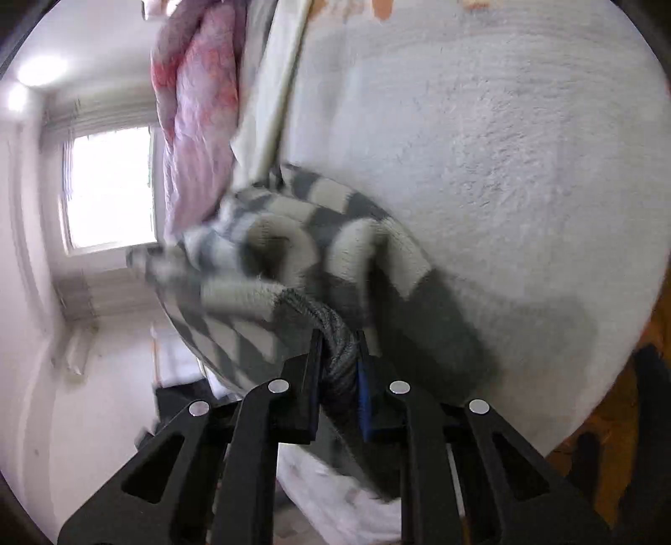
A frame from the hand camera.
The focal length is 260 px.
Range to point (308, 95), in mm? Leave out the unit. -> 237
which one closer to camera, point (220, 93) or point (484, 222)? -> point (484, 222)
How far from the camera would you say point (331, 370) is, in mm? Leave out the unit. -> 100
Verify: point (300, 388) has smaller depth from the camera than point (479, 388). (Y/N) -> Y
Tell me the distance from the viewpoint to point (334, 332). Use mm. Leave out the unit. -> 114
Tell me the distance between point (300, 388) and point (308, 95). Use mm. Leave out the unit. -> 286
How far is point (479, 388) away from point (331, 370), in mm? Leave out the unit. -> 88
